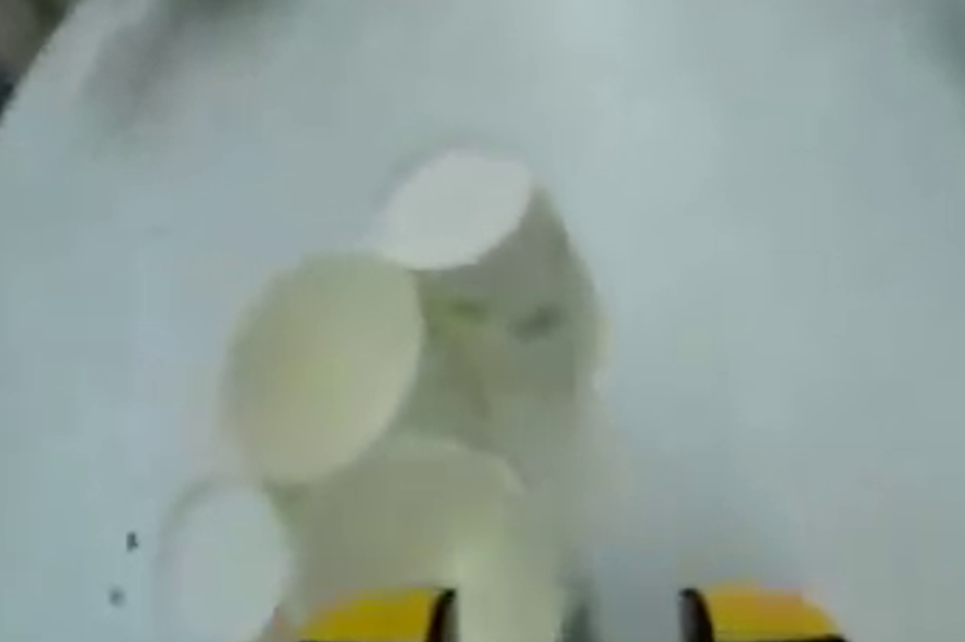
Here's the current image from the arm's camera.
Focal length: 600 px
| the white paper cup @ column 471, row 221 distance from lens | 17.0 cm |
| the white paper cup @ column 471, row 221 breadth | 4.9 cm |
